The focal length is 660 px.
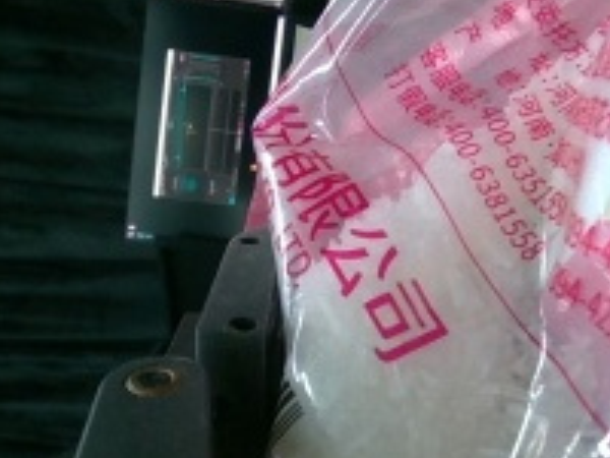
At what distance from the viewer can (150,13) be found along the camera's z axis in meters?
1.909

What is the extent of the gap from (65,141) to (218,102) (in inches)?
30.77

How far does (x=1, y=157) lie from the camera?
92.78 inches

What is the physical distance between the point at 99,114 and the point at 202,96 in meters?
0.646

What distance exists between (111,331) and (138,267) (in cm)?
25.7

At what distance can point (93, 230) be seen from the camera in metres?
2.349

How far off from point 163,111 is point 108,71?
567mm

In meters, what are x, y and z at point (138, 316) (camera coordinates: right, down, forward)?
(-0.582, 0.309, 2.348)

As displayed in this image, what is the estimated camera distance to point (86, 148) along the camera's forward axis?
2324 mm

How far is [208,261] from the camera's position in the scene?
191.6 cm

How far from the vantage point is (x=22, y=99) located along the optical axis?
7.635ft

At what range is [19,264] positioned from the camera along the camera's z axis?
2392 mm

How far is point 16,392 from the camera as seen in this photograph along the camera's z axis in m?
2.445

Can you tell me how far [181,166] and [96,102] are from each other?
0.653m

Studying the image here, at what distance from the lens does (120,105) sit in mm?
2296

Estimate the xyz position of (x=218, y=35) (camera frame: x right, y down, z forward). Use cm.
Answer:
(-23.6, -52.9, 188.1)

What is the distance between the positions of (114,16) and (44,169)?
56.8 centimetres

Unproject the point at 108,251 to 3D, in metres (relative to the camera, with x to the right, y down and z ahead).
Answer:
(-0.683, 0.083, 2.348)
